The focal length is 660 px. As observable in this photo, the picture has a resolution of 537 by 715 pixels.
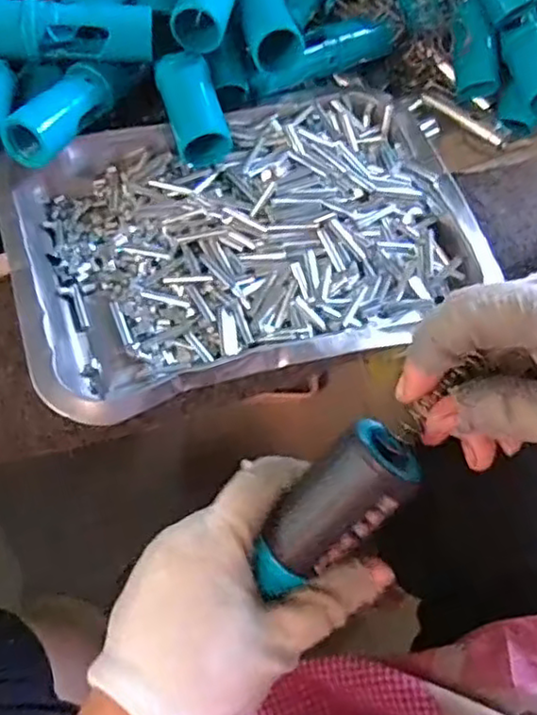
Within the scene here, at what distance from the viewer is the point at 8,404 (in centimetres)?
35.0

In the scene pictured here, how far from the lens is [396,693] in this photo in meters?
0.47

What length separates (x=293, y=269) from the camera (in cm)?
36.1

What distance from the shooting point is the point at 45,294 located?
33.6 cm

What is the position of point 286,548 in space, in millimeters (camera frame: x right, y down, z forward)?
(7, 74, 261)

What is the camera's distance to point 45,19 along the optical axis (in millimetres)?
351

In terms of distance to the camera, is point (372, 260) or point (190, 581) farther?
point (372, 260)

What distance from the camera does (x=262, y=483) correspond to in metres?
0.27

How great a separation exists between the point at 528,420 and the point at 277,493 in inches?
3.92

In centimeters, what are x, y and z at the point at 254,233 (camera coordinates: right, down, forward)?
(-0.8, -7.0, 36.9)

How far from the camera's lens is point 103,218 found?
38.4 centimetres

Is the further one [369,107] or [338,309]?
[369,107]

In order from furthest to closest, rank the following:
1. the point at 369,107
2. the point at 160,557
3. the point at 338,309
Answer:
the point at 369,107
the point at 338,309
the point at 160,557

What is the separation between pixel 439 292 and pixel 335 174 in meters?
0.09

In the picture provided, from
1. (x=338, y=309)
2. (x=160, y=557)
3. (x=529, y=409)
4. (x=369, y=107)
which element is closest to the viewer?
(x=529, y=409)

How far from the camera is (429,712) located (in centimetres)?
45.5

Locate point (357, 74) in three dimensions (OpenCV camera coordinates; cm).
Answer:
(6.5, -20.6, 47.6)

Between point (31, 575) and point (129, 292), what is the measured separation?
0.67 meters

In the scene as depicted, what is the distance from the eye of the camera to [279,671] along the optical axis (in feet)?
0.83

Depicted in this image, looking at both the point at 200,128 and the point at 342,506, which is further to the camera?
the point at 200,128

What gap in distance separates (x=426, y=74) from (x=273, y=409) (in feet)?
1.82

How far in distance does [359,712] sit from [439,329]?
0.37 meters

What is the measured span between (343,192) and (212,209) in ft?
0.25
